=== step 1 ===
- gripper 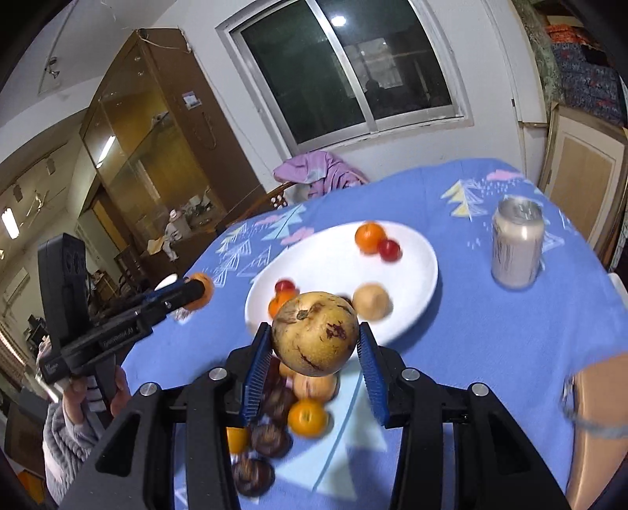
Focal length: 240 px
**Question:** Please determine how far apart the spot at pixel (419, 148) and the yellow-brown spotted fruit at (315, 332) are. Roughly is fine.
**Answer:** 1363 millimeters.

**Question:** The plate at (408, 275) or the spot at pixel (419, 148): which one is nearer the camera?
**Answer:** The plate at (408, 275).

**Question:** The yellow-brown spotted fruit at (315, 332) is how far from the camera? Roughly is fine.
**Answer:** 101 millimeters.

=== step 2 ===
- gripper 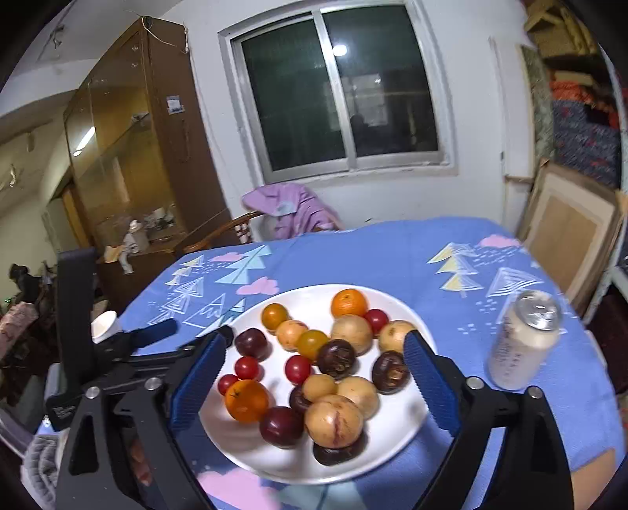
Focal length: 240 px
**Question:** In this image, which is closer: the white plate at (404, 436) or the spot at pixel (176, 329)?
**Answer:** The white plate at (404, 436).

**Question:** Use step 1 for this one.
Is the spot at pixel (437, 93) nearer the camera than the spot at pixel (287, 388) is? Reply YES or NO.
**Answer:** NO.

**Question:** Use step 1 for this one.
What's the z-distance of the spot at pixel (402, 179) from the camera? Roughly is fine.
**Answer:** 523 millimeters.

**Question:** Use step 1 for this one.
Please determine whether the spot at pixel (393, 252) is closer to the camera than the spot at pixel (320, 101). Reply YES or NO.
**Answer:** YES.

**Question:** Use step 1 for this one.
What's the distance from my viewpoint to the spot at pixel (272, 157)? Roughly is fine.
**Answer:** 1424 millimeters.

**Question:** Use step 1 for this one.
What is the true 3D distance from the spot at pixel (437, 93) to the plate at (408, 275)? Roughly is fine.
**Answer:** 1336 millimeters.

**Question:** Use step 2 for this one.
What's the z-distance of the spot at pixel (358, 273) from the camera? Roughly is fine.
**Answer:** 401 millimeters.

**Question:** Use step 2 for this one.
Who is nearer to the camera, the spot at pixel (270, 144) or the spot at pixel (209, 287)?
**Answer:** The spot at pixel (209, 287).

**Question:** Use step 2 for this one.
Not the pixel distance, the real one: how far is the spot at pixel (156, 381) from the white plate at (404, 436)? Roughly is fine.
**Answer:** 169 millimeters.

